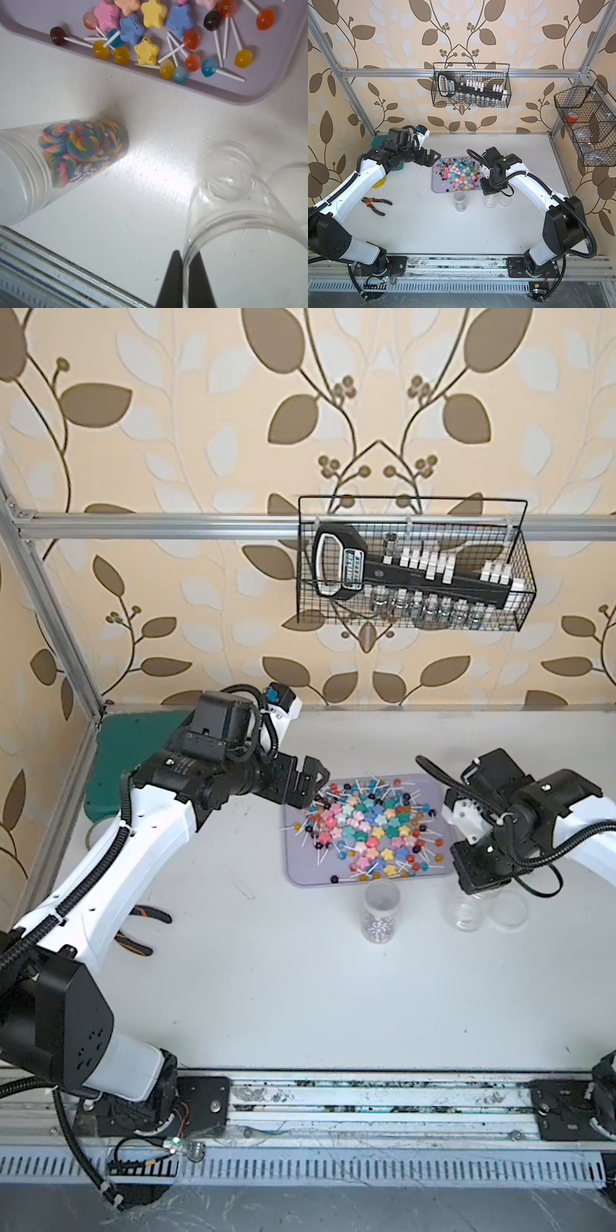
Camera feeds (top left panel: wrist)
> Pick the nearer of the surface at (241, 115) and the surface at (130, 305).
the surface at (241, 115)
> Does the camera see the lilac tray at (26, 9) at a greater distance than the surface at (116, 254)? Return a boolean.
false
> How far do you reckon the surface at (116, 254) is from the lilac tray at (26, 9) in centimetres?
around 29.3 centimeters
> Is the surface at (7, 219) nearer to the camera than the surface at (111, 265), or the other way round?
the surface at (7, 219)
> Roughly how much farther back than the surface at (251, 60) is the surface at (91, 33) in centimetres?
around 4.6 centimeters
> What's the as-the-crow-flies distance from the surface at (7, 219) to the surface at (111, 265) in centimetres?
around 18.3 centimeters
